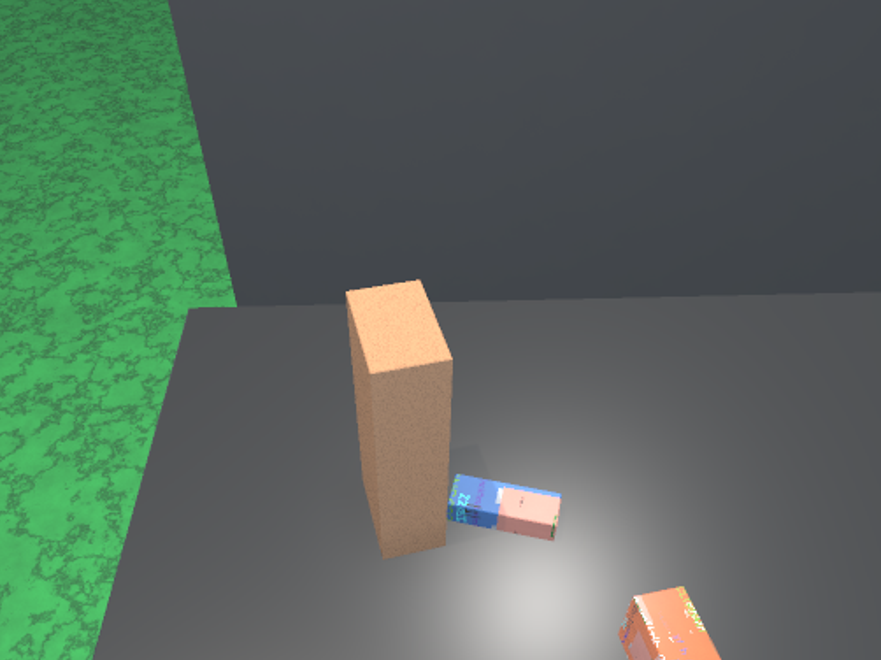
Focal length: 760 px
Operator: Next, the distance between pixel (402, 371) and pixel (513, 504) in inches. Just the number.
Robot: 8.1
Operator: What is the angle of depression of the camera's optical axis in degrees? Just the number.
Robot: 41
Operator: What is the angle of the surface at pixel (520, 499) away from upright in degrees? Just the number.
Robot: 90
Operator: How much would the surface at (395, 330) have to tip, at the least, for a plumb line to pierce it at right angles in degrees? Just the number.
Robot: 0
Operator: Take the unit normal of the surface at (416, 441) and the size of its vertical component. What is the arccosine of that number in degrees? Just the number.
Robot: 90
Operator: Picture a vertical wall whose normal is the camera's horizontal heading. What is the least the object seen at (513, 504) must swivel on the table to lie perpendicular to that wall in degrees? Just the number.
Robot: 78
